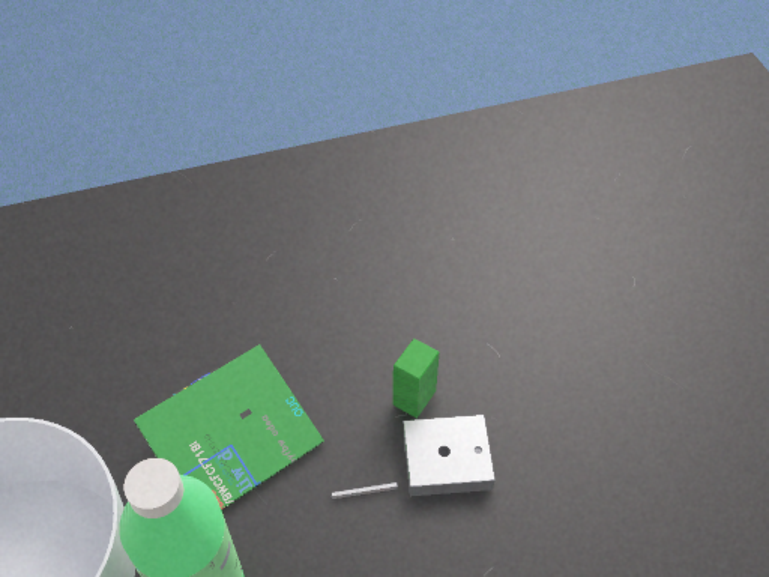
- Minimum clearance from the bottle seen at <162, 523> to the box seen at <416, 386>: 16.9 centimetres
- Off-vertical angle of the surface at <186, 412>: 70°
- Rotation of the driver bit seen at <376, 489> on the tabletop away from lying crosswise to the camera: 10°
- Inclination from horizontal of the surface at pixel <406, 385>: 90°
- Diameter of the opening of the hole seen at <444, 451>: 1.0 centimetres
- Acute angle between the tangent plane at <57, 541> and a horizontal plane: 0°
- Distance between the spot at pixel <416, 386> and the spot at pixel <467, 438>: 5.6 centimetres
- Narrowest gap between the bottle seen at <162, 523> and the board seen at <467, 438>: 13.2 centimetres
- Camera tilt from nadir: 37°
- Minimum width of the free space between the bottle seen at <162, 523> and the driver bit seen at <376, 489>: 8.1 centimetres
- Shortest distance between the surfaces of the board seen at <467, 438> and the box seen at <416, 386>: 1.0 centimetres
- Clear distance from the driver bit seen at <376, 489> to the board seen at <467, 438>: 0.9 centimetres
